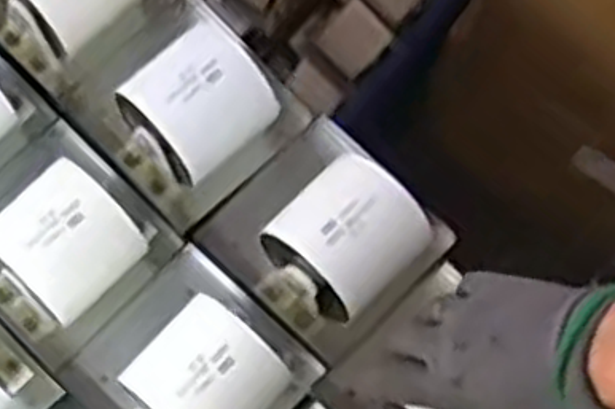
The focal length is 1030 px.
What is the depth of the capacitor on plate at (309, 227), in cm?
64.0
